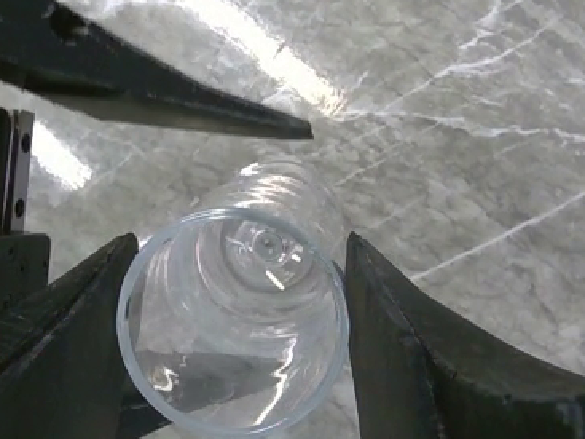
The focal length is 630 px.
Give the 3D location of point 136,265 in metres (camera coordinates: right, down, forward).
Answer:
(-0.035, 0.010, 0.140)

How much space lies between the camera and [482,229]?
0.395 metres

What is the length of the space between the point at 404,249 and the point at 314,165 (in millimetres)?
78

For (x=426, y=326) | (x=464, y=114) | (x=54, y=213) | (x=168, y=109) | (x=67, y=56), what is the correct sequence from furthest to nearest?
(x=54, y=213)
(x=464, y=114)
(x=168, y=109)
(x=67, y=56)
(x=426, y=326)

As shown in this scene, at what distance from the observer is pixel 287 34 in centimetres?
40.5

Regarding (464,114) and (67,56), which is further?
(464,114)

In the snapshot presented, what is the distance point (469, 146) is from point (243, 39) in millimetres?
162

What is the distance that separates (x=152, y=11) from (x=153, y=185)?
119mm

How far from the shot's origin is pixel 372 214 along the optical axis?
0.402 m

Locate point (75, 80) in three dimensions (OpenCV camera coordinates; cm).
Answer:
(-5.0, -3.2, 14.0)

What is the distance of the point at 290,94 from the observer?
406mm

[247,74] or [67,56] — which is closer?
[67,56]

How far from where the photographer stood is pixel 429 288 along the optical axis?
0.400m

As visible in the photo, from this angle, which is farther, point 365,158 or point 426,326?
point 365,158

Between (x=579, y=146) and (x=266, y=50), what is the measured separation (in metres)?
0.204

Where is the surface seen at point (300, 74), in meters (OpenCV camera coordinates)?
(0.005, -0.095, 0.405)

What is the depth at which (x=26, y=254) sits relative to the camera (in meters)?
0.182

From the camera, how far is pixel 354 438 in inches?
16.03

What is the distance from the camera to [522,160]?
39.2 cm

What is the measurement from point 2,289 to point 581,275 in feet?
1.103

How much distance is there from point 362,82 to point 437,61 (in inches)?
1.91

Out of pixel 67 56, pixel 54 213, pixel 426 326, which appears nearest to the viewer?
pixel 426 326

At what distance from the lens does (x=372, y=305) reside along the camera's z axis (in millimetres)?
111
